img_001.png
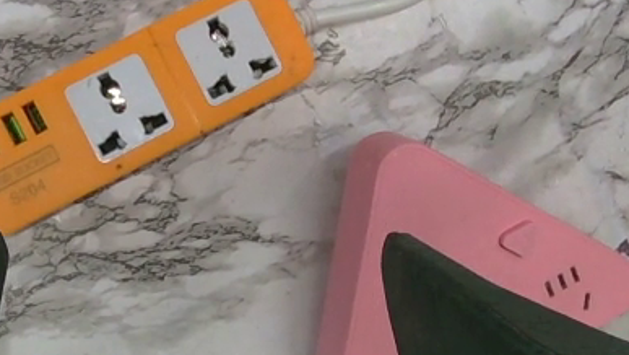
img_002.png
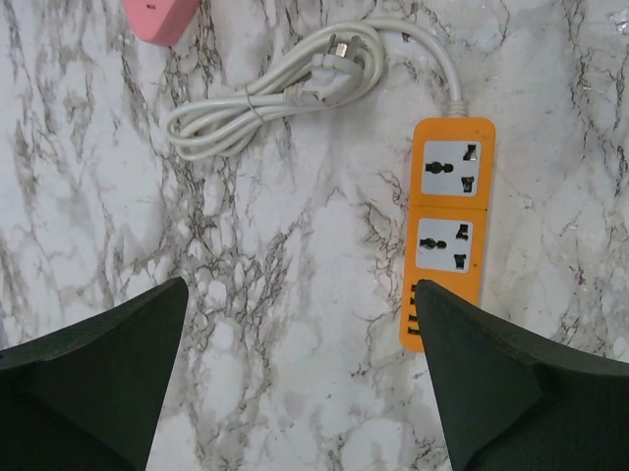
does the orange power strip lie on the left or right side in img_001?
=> left
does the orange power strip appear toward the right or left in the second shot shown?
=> right
